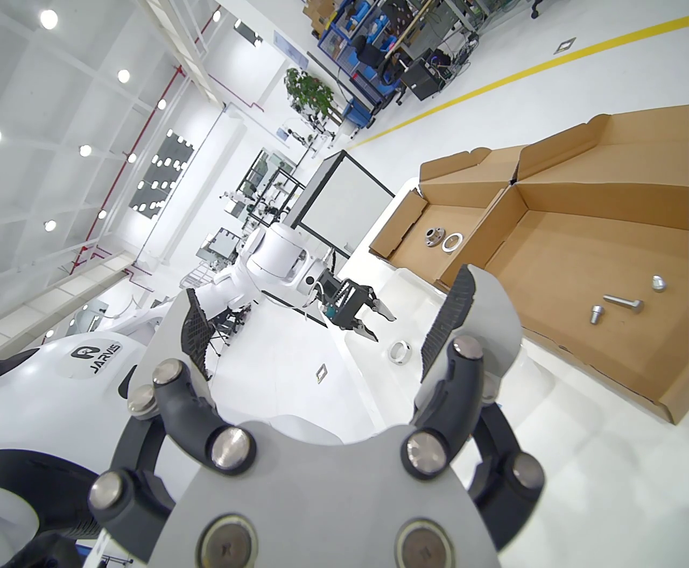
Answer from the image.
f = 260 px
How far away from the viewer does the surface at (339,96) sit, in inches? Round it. 200 inches
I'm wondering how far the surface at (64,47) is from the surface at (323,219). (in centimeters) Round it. 411 centimeters
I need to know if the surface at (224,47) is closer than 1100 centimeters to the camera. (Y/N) Y
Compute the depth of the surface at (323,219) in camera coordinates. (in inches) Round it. 46 inches
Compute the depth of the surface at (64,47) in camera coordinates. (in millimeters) 2588 millimeters
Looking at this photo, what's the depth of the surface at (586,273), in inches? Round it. 13 inches
